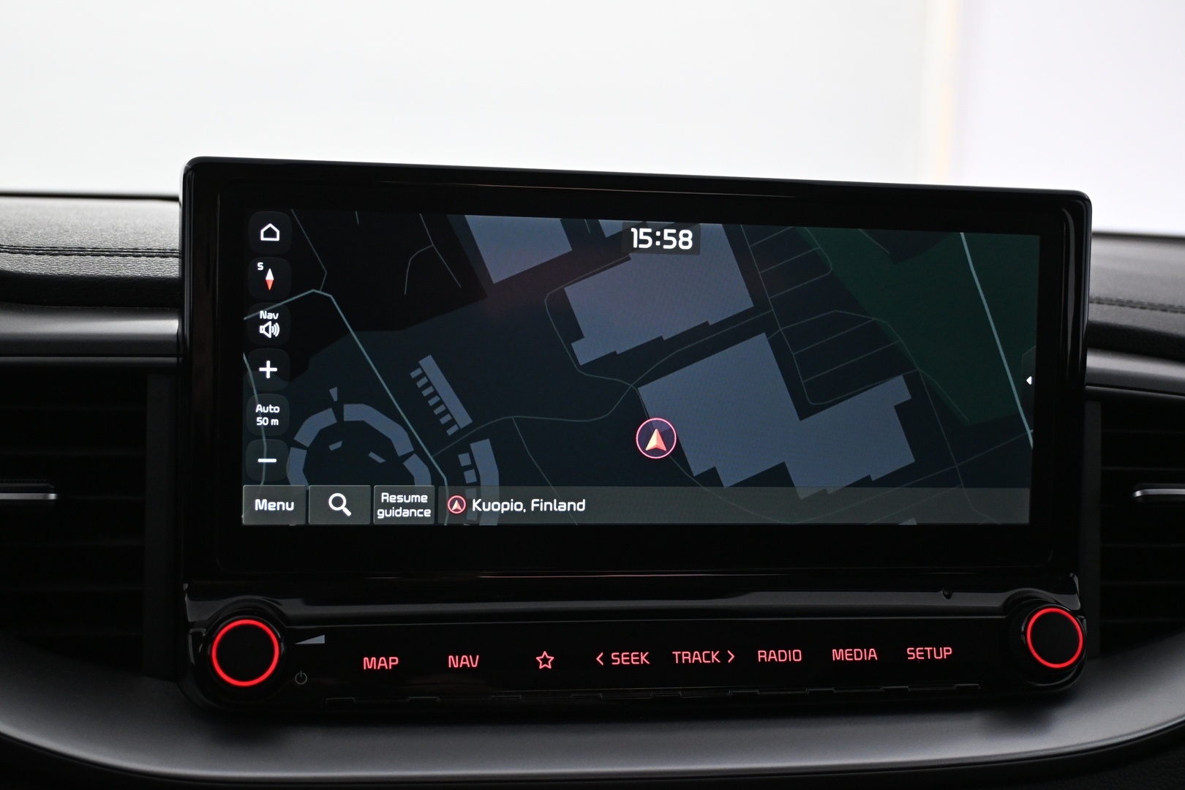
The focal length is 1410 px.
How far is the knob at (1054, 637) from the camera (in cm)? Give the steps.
Edge pixels: (1054, 606), (1054, 669)
True size ~ 1.9 cm
Apparent size = 669 - 606 = 63 px
Distance from the camera = focal length * true size / apparent size = 1410 * 1.9 / 63 = 42.5 cm
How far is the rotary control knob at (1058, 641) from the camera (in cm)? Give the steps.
Edge pixels: (1054, 606), (1054, 669)
True size ~ 1.9 cm
Apparent size = 669 - 606 = 63 px
Distance from the camera = focal length * true size / apparent size = 1410 * 1.9 / 63 = 42.5 cm
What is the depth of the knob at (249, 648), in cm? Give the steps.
Edge pixels: (210, 652), (281, 652)
True size ~ 1.9 cm
Apparent size = 281 - 210 = 71 px
Distance from the camera = focal length * true size / apparent size = 1410 * 1.9 / 71 = 37.7 cm
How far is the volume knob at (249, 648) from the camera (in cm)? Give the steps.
Edge pixels: (210, 652), (281, 652)
True size ~ 2.0 cm
Apparent size = 281 - 210 = 71 px
Distance from the camera = focal length * true size / apparent size = 1410 * 2.0 / 71 = 39.7 cm
